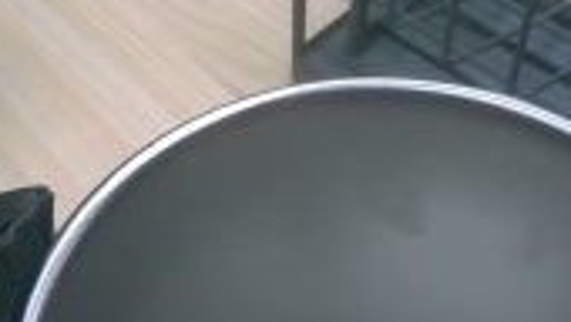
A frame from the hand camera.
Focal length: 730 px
[request] From the camera, how far is the point at 186,31? Answer in a sentence.
[reply] It's roughly 34.2 cm from the lens.
[request] Measure how far the point at 455,115 and the point at 515,259 are from each other. Tell me briefly.
[reply] Roughly 2.2 cm.
[request] distance camera the point at 532,48
Answer in a sentence.
[reply] The point at 532,48 sits about 27.4 cm away.
[request] From the camera, how far is the point at 455,115? Tell me briefly.
[reply] Maybe 9.6 cm.
[request] Is the point at 515,259 at less than 6 cm from the camera? Reply YES or NO.
[reply] NO
[request] Is the point at 68,263 further away from the camera than the point at 48,58? Reply YES or NO.
[reply] NO
[request] I'm wondering how far the point at 68,263 is from the point at 216,249. Tell me briefly.
[reply] approx 2.3 cm
